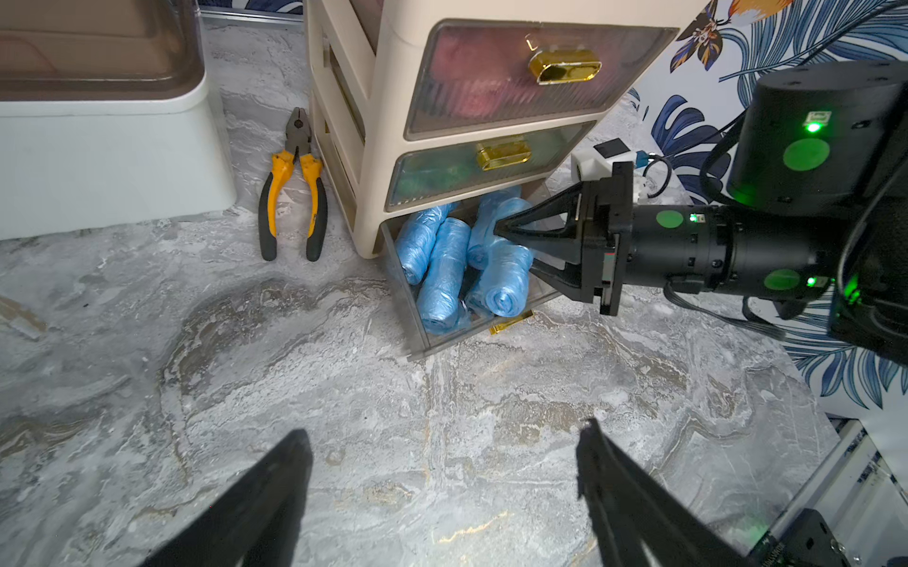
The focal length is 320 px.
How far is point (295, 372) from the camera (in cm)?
26.4
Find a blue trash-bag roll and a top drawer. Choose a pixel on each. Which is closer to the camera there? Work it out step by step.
Blue trash-bag roll: at (414, 243), depth ≈ 29.1 cm
Top drawer: at (502, 73), depth ≈ 17.2 cm
Comparison: 17.2 < 29.1
Closer: top drawer
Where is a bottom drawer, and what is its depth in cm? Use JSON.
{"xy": [423, 343], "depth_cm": 25.4}
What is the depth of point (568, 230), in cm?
24.5
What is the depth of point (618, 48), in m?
0.200
